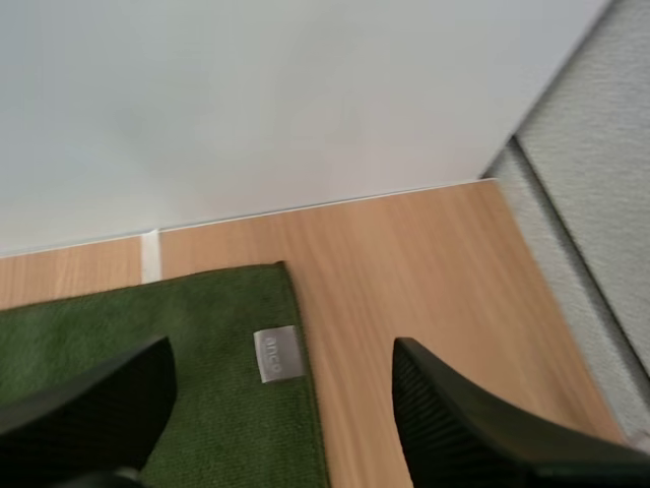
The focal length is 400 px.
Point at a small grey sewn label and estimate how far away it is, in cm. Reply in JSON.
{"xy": [278, 355], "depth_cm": 24.1}
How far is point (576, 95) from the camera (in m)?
0.231
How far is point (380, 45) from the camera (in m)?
0.176
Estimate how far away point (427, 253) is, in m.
0.283
